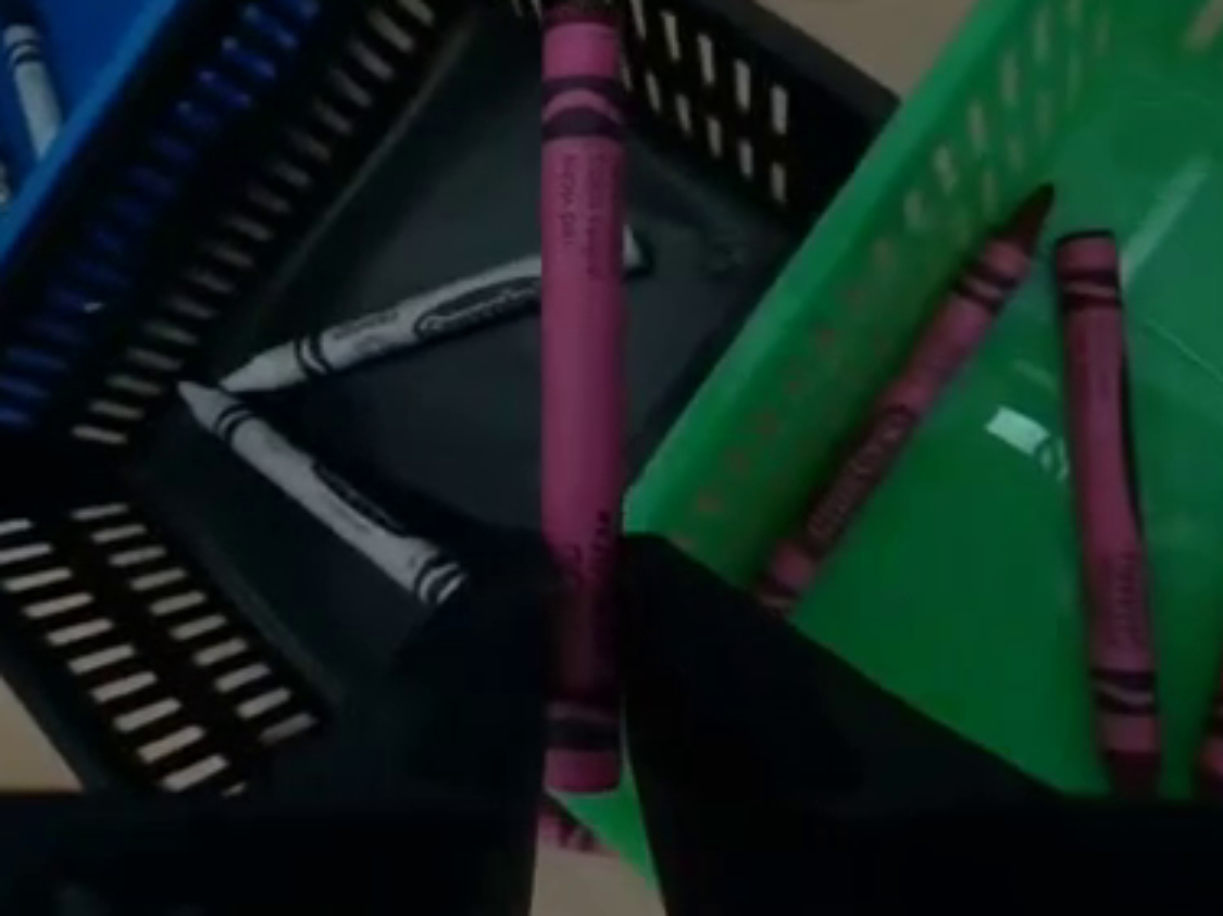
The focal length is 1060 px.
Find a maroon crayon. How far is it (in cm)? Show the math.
Position in the image: (582, 298)
Edges: (583, 4), (583, 790)
Apparent span = 790 - 4 = 786 px
Real span ≈ 7.2 cm
Depth = focal length · real span / apparent span = 1060 · 7.2 / 786 = 9.7 cm
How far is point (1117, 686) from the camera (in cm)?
15.6
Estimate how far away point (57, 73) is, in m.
0.251
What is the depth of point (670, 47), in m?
0.163
